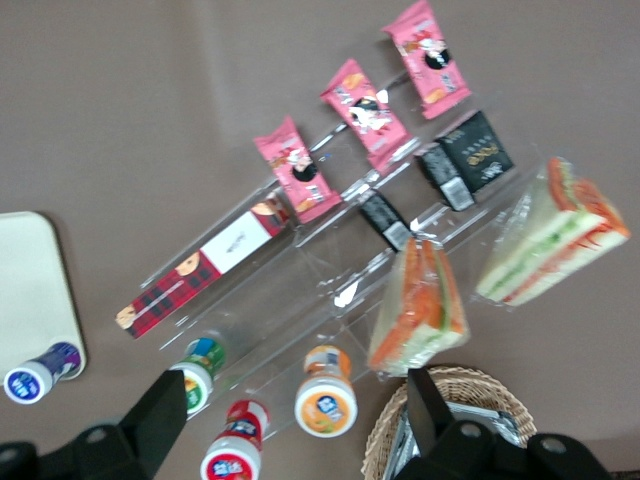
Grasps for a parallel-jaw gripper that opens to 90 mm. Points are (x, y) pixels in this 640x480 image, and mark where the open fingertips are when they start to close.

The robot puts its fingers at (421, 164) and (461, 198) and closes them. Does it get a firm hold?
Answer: No

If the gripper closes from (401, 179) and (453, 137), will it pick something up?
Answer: Yes

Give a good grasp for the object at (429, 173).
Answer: [[421, 190], [458, 164]]

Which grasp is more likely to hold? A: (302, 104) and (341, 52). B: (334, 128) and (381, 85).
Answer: B

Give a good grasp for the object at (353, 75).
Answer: [[344, 135], [388, 99]]

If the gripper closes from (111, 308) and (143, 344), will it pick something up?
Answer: No

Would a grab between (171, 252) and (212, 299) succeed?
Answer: Yes

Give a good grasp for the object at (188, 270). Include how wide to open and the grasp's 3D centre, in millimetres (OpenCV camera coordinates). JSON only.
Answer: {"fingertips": [[189, 247], [221, 285]], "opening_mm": 62, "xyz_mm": [-149, 32, 482]}

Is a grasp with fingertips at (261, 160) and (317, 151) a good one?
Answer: Yes

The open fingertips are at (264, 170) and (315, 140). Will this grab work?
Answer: Yes

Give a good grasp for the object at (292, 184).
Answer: [[256, 154], [325, 164]]

